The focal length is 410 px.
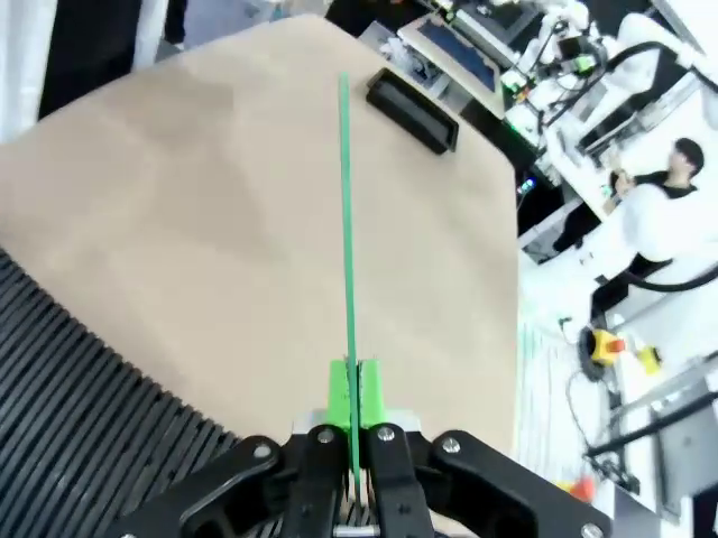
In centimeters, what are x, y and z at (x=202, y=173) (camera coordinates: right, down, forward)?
(-15.3, -10.0, 37.1)

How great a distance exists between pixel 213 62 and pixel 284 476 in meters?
0.545

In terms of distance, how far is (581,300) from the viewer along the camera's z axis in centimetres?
84.0

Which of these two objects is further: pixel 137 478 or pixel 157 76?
pixel 157 76

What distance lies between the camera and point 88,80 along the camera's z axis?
377mm

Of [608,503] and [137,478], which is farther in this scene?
[608,503]

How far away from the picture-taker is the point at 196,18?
1.881 meters

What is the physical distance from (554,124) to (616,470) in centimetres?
211.4

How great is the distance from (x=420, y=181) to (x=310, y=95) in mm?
210

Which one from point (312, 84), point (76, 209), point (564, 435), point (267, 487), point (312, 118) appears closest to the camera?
point (267, 487)

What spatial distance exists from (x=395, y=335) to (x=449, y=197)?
310 mm

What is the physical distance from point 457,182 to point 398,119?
0.147m

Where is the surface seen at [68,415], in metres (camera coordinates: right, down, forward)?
(-0.170, 0.082, 0.186)

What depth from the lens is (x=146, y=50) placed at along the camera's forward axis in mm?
450

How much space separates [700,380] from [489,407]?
864 millimetres

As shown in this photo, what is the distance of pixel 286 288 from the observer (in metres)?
0.357

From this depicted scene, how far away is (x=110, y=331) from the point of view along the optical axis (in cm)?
24.6

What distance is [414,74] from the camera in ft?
6.158

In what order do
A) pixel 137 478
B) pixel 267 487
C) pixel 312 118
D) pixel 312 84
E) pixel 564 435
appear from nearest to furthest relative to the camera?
pixel 267 487
pixel 137 478
pixel 312 118
pixel 312 84
pixel 564 435

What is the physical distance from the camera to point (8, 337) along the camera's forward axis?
18.2cm

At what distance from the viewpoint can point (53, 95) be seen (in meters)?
0.342

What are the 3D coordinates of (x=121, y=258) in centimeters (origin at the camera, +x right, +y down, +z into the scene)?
(-18.3, -1.3, 27.8)

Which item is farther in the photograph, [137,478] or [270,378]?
[270,378]
